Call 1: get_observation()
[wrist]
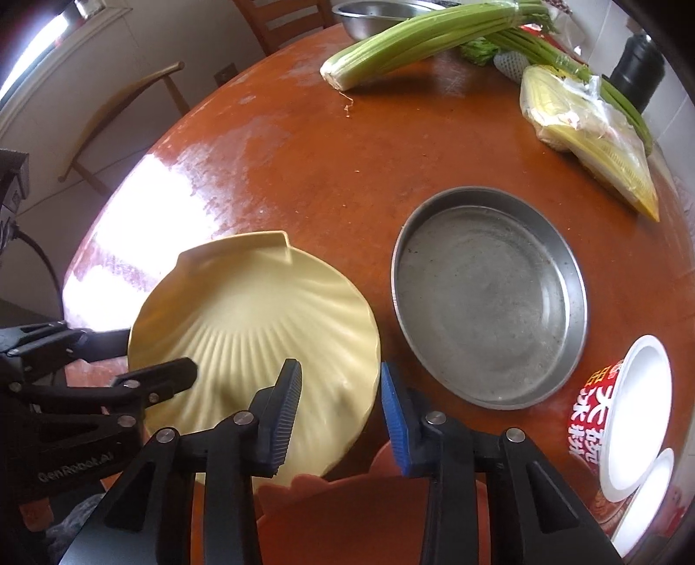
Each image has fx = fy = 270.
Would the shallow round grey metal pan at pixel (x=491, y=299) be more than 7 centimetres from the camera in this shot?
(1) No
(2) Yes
(2) Yes
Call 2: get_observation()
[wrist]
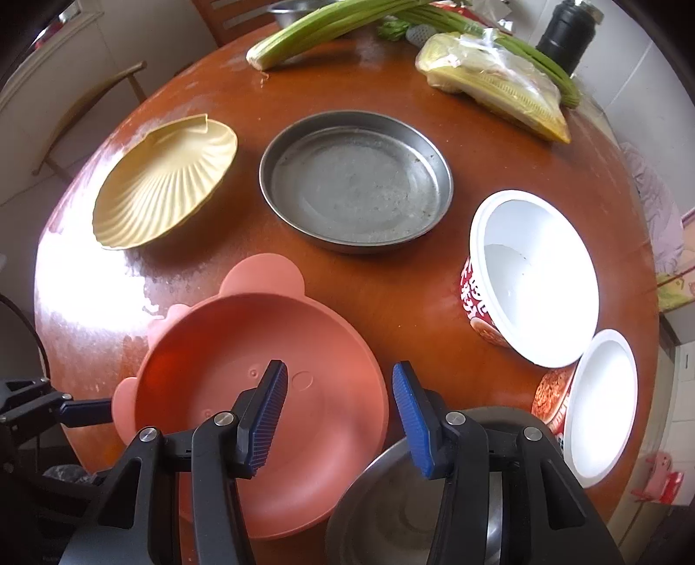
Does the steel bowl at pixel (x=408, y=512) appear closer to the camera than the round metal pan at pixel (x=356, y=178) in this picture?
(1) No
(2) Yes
(2) Yes
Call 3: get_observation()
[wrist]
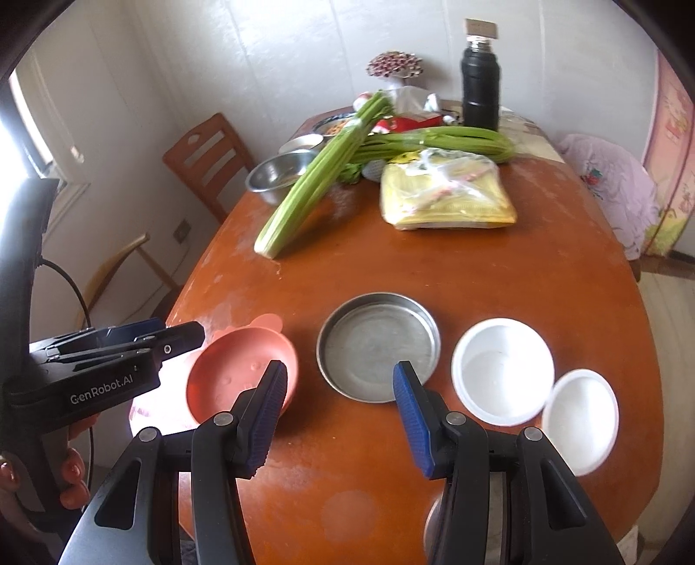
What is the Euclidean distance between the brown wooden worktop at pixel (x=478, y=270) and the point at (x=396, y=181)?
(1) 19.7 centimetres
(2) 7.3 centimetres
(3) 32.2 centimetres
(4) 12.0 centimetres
(1) 19.7 centimetres
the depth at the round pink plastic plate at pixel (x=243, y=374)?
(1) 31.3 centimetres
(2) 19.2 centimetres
(1) 31.3 centimetres
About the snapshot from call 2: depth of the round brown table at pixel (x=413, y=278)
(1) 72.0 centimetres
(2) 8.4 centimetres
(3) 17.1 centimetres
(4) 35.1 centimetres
(3) 17.1 centimetres
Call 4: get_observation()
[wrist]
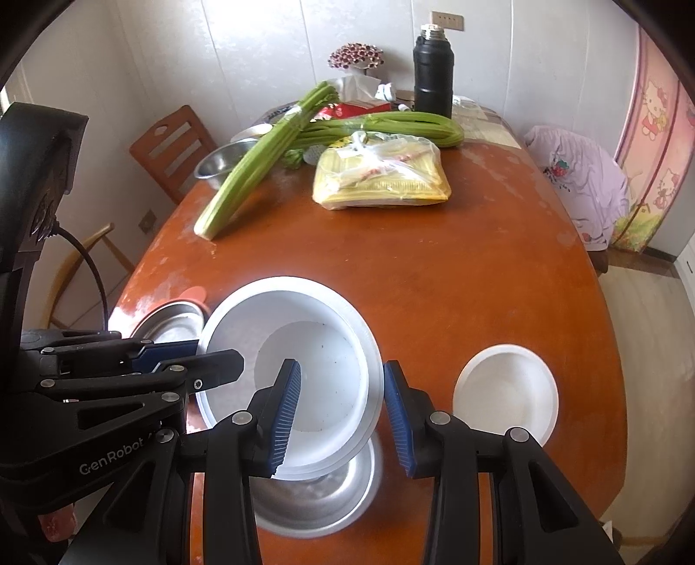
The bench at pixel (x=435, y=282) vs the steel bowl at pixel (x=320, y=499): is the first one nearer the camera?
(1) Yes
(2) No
(2) No
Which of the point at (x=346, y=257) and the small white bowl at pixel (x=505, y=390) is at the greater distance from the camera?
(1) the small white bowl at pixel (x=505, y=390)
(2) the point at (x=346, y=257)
(2) the point at (x=346, y=257)
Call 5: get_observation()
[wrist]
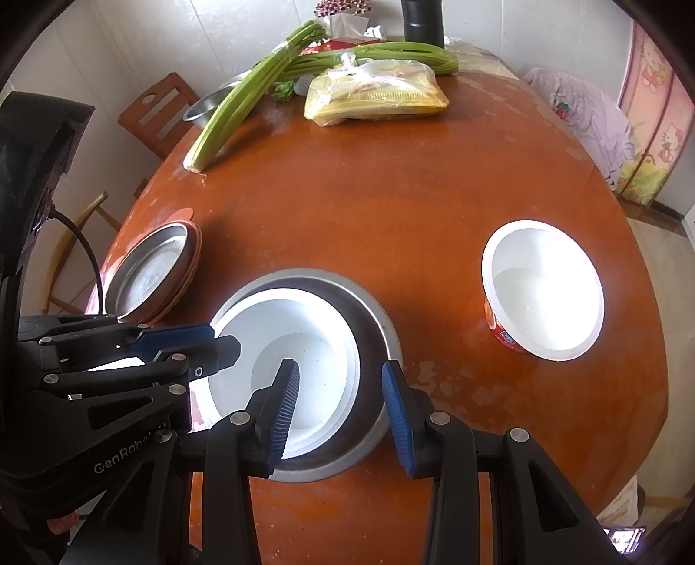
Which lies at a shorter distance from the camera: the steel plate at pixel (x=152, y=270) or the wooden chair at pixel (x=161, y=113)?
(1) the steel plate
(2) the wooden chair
(1) the steel plate
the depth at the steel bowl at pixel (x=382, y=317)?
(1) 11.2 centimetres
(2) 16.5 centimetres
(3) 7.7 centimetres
(2) 16.5 centimetres
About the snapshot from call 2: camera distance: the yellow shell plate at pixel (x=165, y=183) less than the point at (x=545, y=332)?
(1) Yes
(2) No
(2) No
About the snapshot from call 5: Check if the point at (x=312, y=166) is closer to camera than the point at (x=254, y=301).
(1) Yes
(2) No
(2) No
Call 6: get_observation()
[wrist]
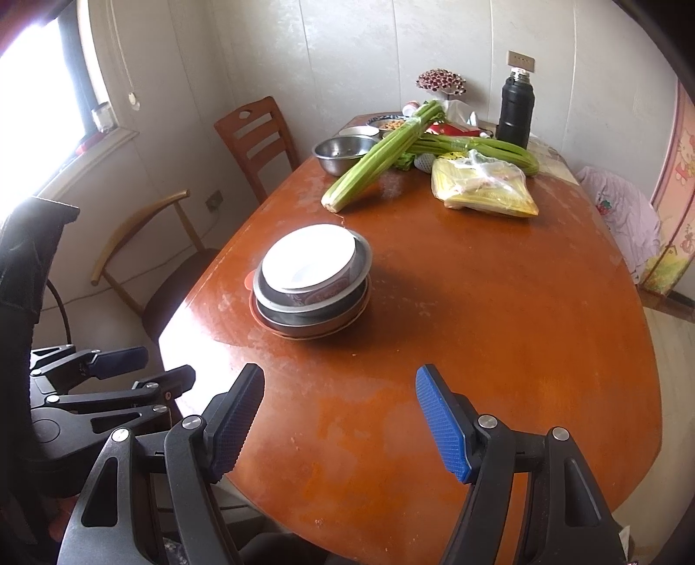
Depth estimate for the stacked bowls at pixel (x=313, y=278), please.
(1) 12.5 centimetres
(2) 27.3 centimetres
(2) 27.3 centimetres
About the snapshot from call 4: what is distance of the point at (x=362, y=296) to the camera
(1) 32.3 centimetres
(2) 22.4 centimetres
(1) 32.3 centimetres
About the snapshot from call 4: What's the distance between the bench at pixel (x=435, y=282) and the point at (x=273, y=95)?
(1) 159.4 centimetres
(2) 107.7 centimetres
(2) 107.7 centimetres
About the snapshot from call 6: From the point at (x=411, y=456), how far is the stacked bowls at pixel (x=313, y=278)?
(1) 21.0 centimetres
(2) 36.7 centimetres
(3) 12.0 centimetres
(1) 21.0 centimetres
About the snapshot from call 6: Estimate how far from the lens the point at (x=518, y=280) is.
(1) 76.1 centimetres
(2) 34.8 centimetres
(2) 34.8 centimetres
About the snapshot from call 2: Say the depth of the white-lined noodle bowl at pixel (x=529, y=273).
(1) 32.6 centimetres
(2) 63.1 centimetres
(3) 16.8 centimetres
(3) 16.8 centimetres
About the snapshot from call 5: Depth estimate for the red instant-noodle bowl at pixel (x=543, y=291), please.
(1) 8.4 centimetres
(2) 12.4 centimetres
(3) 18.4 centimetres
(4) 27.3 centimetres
(3) 18.4 centimetres
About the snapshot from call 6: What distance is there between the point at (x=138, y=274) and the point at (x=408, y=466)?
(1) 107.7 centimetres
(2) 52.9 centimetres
(1) 107.7 centimetres
